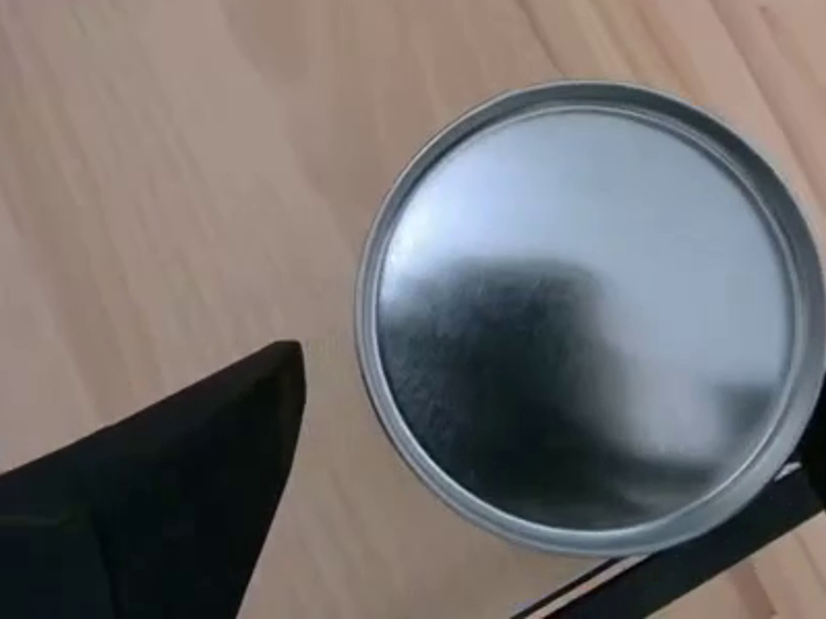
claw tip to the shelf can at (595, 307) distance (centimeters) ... 2
